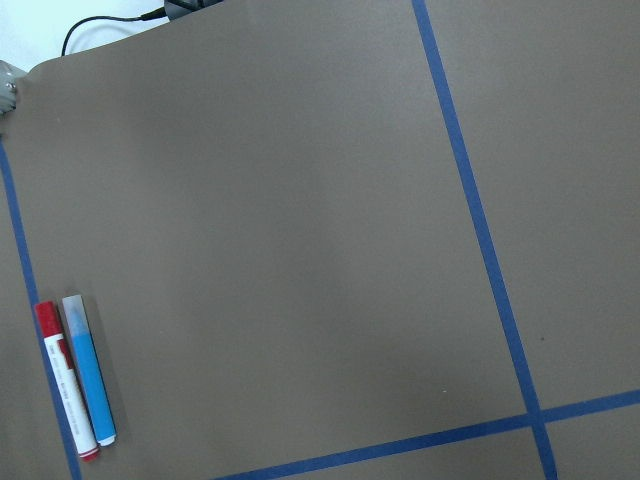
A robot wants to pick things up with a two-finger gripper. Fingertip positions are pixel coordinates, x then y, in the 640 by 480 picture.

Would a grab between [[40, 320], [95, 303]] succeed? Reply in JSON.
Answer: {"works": false, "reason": "off_balance"}

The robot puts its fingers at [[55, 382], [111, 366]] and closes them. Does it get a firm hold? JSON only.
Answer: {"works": true}

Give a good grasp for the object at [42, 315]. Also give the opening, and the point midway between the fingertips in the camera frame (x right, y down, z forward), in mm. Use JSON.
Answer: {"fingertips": [[48, 382], [118, 360]], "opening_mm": 73, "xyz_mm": [-213, 119, 412]}

